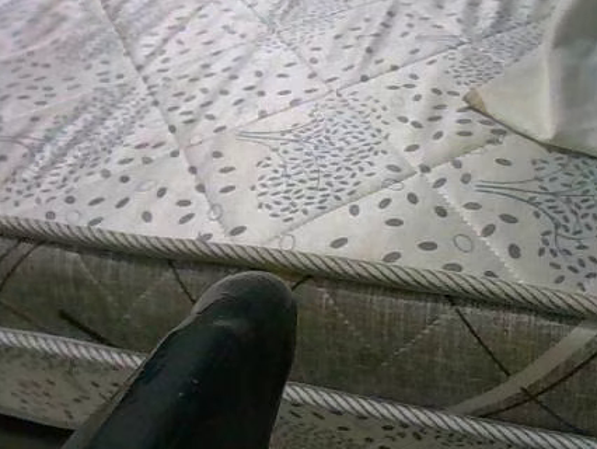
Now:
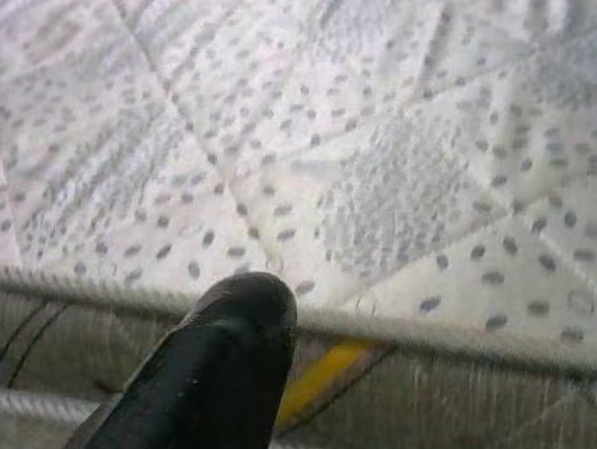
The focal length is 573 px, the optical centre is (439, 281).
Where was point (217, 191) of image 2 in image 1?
[173, 155]
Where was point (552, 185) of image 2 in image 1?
[456, 152]
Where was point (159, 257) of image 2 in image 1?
[118, 206]
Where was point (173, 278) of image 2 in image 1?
[129, 223]
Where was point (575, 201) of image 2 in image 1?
[472, 164]
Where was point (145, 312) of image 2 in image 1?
[103, 250]
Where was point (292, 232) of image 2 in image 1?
[232, 187]
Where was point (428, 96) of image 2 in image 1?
[364, 79]
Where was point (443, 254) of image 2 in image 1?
[356, 204]
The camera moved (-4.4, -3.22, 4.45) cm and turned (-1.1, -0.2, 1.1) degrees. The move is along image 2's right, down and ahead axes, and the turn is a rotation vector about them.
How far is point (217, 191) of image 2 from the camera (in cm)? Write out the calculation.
Same point in image 1: (173, 155)
Lens distortion: small
Corrected for the turn = (173, 155) rotated by (1.1, 0.2, -1.1) degrees = (172, 149)
Disparity in x = 172 - 217 = -45 px
Pixels from centre = 172 - 439 = -267 px
Depth = (focal length * move right - pixels from centre * move ahead) / disparity = (573 * (-4.4) - (-267) * 4.45) / (-45) = (-2521.2 - (-1188.15)) / (-45) = -1333.05 / (-45) = 29.6 cm
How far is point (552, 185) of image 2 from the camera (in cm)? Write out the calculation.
Same point in image 1: (456, 152)
Lens distortion: small
Corrected for the turn = (456, 152) rotated by (1.1, 0.2, -1.1) degrees = (455, 140)
Disparity in x = 455 - 552 = -97 px
Pixels from centre = 455 - 439 = 16 px
Depth = (focal length * move right - pixels from centre * move ahead) / disparity = (573 * (-4.4) - 16 * 4.45) / (-97) = (-2521.2 - 71.2) / (-97) = -2592.4 / (-97) = 26.7 cm
